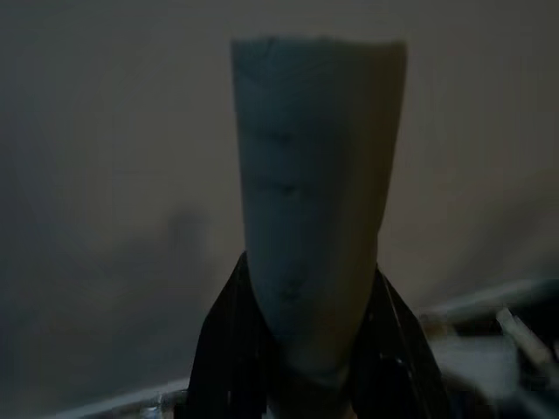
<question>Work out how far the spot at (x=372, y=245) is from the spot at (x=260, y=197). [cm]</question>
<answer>About 2.2 centimeters.</answer>
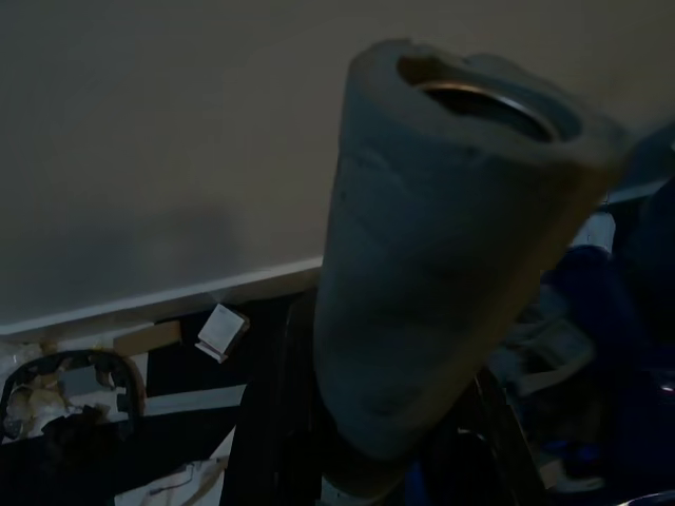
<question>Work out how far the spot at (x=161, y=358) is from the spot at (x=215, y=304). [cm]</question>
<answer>About 12.7 centimeters.</answer>
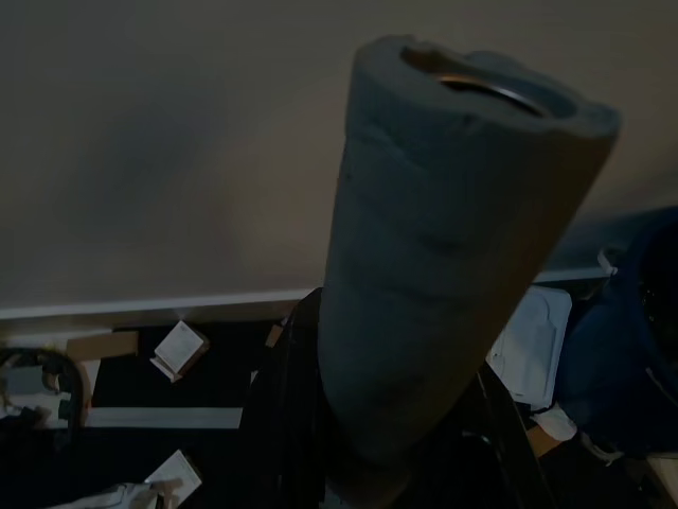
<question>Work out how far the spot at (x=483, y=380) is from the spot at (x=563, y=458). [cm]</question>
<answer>About 64.1 centimeters.</answer>
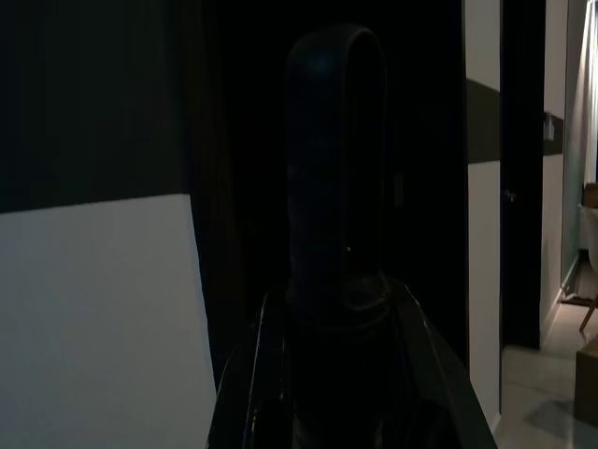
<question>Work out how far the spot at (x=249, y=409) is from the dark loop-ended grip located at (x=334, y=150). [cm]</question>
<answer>About 4.6 centimeters.</answer>
